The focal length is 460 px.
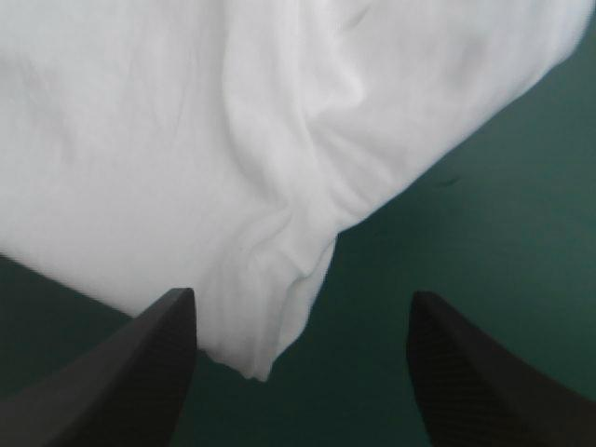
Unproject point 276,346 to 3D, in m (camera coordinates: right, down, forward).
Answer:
(-0.008, 0.059, 0.188)

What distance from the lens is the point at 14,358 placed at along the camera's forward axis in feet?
0.70

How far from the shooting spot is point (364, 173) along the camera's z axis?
0.16 meters

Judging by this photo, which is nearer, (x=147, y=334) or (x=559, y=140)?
(x=147, y=334)

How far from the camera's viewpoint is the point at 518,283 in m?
0.18

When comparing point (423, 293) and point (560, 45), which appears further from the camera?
point (560, 45)

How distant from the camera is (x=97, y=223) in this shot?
7.27 inches

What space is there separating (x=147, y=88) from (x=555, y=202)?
0.16 m

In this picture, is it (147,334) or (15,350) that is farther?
(15,350)

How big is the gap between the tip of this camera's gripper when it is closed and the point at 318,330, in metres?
0.08

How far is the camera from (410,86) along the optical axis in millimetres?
150

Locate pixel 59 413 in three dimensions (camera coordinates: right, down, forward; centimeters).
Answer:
(-3.4, 3.0, 6.6)

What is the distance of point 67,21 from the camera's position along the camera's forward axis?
0.550ft

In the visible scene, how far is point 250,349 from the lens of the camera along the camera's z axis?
0.19 metres

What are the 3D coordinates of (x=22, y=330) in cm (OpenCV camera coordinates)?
(-12.3, 5.8, 20.9)

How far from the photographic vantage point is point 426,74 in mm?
149

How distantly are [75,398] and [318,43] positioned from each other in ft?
0.41

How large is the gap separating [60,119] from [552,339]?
0.21 meters

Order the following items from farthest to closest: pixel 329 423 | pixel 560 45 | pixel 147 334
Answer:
pixel 329 423, pixel 560 45, pixel 147 334

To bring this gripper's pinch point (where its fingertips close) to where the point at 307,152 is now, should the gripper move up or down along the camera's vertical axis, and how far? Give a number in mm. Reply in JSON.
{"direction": "up", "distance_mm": 49}

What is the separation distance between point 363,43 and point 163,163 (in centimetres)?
8.6

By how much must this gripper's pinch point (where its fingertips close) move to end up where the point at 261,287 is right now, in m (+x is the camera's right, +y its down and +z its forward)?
(-0.015, 0.000, 0.052)

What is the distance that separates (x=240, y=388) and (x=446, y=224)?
0.375 feet

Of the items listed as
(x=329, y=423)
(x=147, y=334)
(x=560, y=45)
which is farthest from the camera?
(x=329, y=423)

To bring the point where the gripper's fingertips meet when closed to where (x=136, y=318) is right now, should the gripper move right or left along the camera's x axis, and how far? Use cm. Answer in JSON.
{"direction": "left", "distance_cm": 3.6}

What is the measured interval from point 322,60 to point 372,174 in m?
0.04

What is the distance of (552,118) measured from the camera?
0.16 metres
